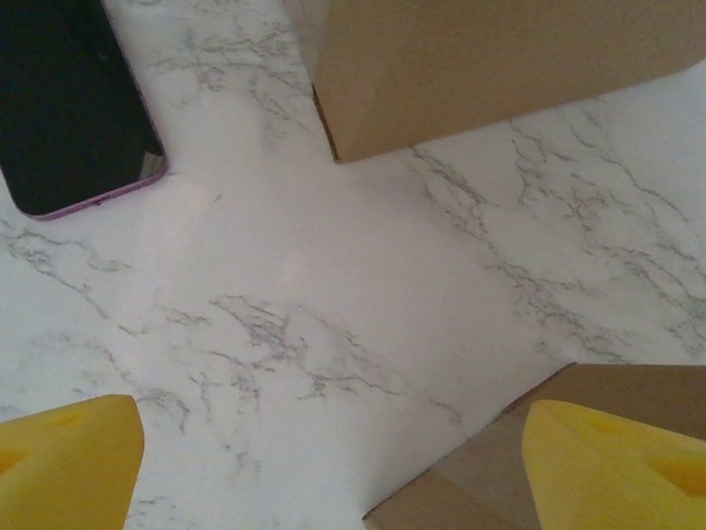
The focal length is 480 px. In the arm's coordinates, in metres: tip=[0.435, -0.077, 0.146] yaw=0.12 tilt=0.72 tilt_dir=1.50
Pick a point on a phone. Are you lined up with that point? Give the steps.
Phone: at (54, 94)
Going straight down, the gripper lands at: (287, 389)
Gap right in the image: about -0.116 m
Gap up in the image: about 0.135 m
Image right, in the arm's axes = (cos(yaw), sin(yaw)) = (cos(0.12), sin(0.12)) = (0.993, 0.120)
Image up, in the arm's axes = (-sin(yaw), cos(yaw)) = (-0.120, 0.993)
Move = gap right * image right + gap up * image up = -0.116 * (0.993, 0.120) + 0.135 * (-0.120, 0.993) = (-0.131, 0.120) m
New position = tip + move = (0.435, -0.077) + (-0.131, 0.120) = (0.304, 0.043) m
Distance to move = sqrt((-0.131)^2 + 0.120^2) = 0.178 m
Lined up (within 0.02 m)? 0.178 >= 0.02, so no
